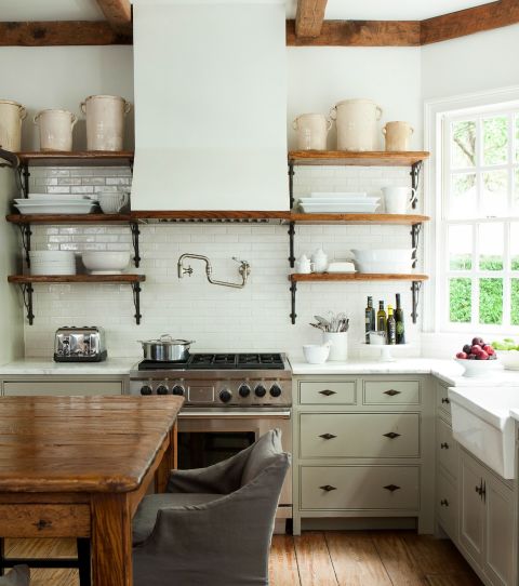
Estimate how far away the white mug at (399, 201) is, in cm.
443.8
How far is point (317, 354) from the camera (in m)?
4.250
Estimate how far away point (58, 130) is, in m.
4.414
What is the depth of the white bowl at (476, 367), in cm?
371.3
